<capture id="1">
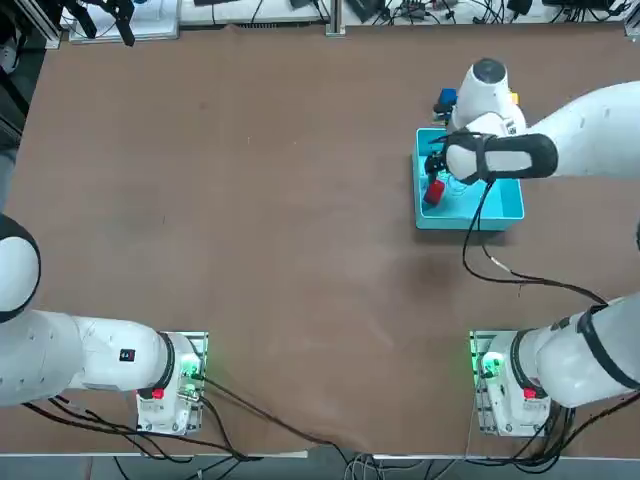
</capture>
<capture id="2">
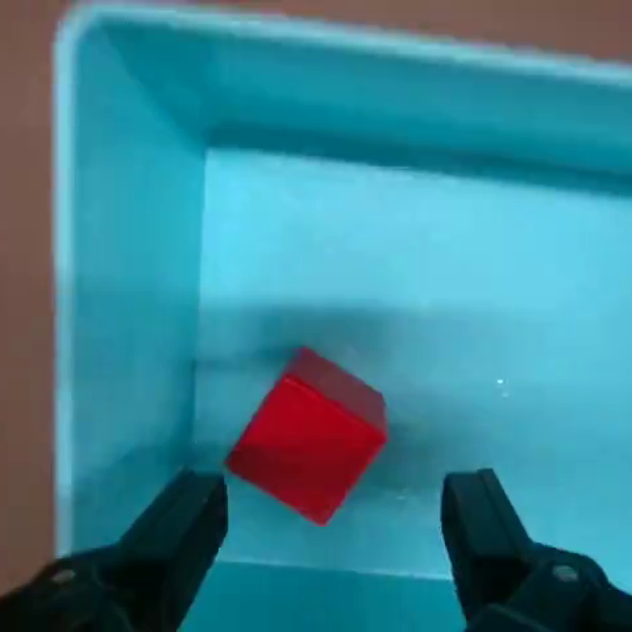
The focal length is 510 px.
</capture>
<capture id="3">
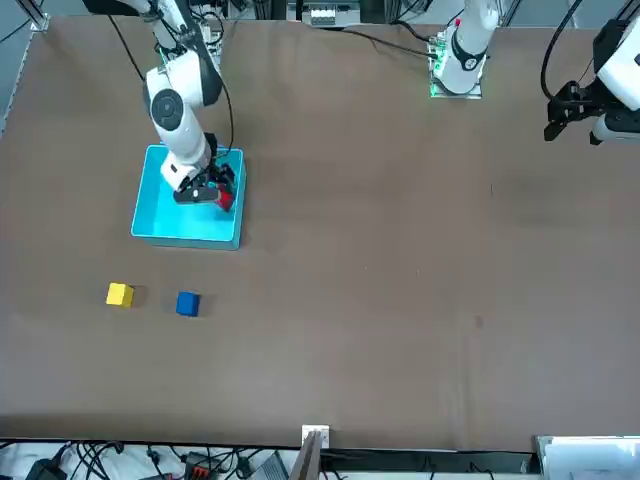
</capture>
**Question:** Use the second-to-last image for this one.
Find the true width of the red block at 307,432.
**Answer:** 4.8cm.

